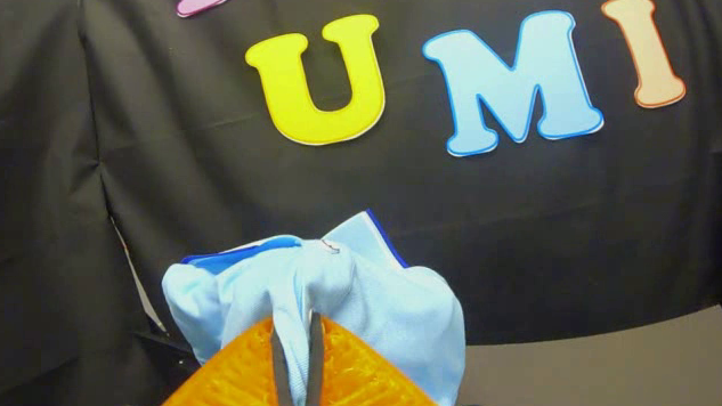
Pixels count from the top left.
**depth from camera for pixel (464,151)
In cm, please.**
About 79.7 centimeters from the camera.

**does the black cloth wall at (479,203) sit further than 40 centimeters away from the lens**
yes

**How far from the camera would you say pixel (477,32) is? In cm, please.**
That's 70.6 centimeters.

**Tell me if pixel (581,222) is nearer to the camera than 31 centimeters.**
no

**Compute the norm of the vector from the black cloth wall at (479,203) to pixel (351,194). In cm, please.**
~29.4 centimeters

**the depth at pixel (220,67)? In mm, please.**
Somewhere near 810 millimeters.

